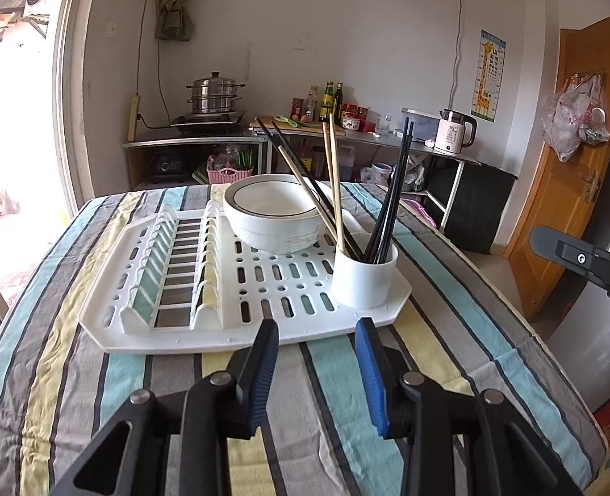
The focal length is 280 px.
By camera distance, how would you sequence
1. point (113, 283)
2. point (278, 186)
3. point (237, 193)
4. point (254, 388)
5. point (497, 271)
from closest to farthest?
point (254, 388)
point (113, 283)
point (237, 193)
point (278, 186)
point (497, 271)

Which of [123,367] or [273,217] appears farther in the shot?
[273,217]

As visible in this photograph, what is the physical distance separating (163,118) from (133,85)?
420mm

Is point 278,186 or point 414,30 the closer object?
point 278,186

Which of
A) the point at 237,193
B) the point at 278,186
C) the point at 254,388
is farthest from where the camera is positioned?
the point at 278,186

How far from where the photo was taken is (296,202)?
0.399 metres

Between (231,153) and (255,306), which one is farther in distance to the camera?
(231,153)

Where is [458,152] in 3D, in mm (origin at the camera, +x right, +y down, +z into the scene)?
(796, -504, 1210)

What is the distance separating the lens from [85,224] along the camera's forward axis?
0.412 meters

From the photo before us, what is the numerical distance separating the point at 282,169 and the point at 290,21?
3.059 ft

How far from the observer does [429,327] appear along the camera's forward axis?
0.950 feet

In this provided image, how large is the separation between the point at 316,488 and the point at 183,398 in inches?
6.08

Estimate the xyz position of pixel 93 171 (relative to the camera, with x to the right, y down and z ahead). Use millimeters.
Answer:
(-910, -333, 885)

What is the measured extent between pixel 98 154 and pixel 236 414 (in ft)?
4.252

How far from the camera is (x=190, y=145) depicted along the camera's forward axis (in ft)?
4.274

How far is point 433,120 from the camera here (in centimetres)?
131.4

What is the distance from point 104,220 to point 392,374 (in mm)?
552

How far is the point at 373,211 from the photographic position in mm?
542

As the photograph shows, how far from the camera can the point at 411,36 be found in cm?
122.7

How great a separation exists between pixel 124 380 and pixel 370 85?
1.735 m

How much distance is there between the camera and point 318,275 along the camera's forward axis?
34.4 centimetres

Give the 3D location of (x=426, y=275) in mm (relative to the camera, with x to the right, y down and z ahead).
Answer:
(179, 39, 376)

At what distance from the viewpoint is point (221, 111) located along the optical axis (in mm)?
1194
